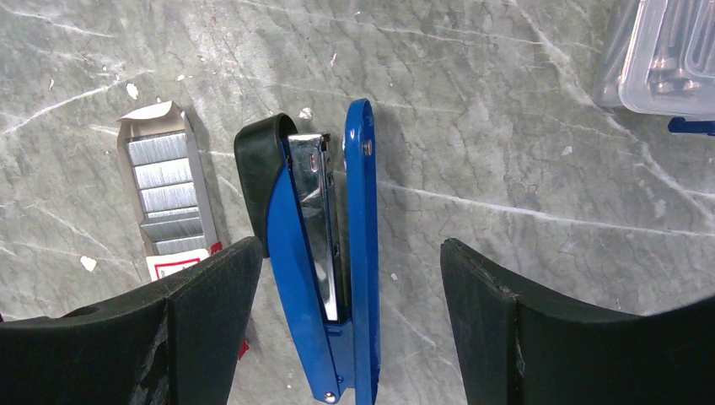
Which object has the greater depth, the surface at x=77, y=240 or the surface at x=559, y=24?
the surface at x=77, y=240
Estimate the distance from the camera to the surface at x=241, y=37. Answer in centimeters. Round it.
18 centimeters
Give me the depth of the surface at x=148, y=318. Answer in centimeters. Round it.
7 centimeters
Along the viewing direction, how far away is the surface at x=341, y=83, in centimeters? Round it.
18 centimeters
